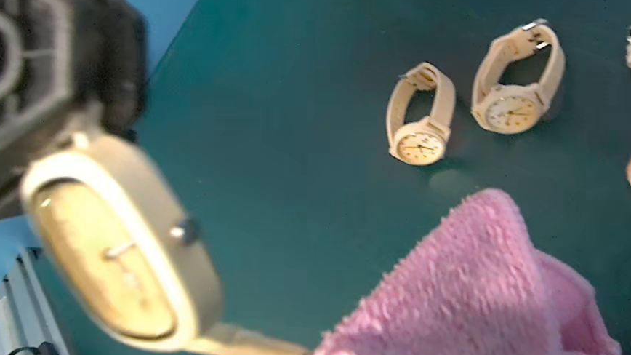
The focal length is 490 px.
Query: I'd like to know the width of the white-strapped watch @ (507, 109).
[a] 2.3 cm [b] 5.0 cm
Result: b
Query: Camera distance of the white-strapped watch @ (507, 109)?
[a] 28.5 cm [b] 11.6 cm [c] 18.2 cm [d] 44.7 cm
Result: a
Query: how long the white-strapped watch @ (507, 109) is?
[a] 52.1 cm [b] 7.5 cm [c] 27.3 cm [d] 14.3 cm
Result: b
